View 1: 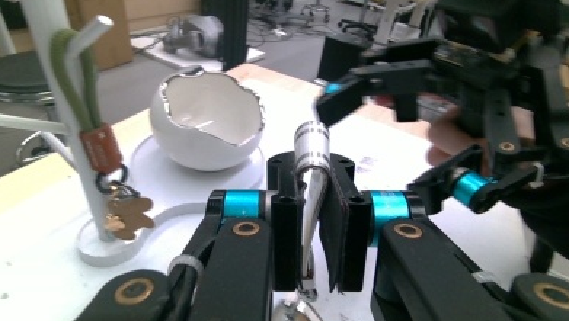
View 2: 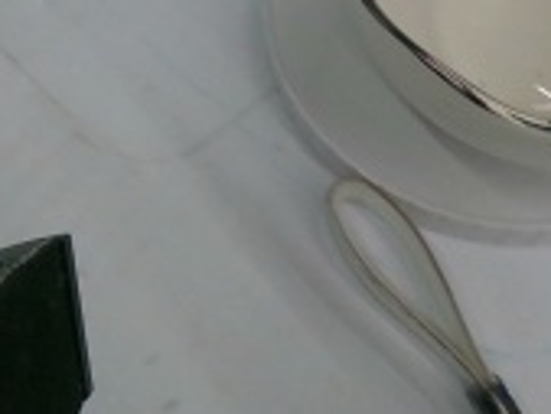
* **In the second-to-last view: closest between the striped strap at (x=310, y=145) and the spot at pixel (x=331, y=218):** spot at pixel (x=331, y=218)
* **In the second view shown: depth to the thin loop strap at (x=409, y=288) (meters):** 0.217
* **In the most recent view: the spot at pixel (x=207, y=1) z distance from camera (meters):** 0.256
